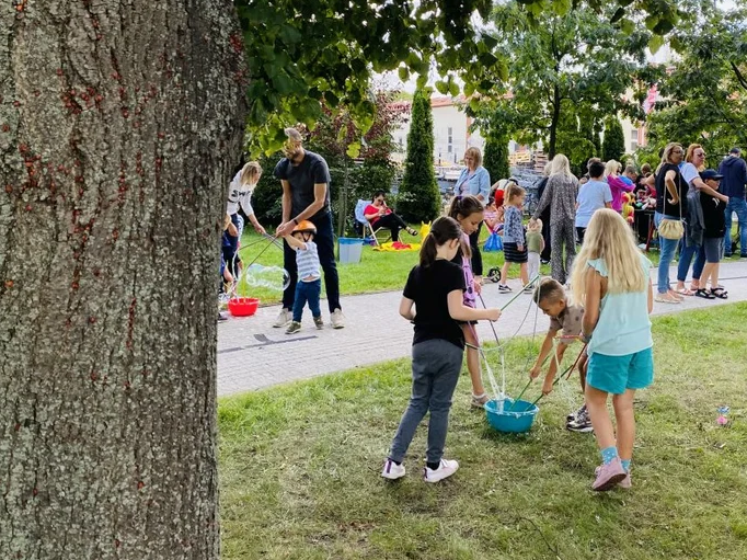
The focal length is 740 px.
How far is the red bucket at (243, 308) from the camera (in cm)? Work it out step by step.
Endpoints: (227, 305), (258, 305)
True span ≈ 35.0 cm
Apparent span = 258 - 227 = 31 px
Distance from the camera = focal length * true span / apparent span = 740 * 35.0 / 31 = 835.5 cm
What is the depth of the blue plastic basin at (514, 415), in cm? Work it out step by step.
Endpoints: (484, 410), (538, 410)
True span ≈ 36.3 cm
Apparent span = 538 - 484 = 54 px
Distance from the camera = focal length * true span / apparent span = 740 * 36.3 / 54 = 497.4 cm
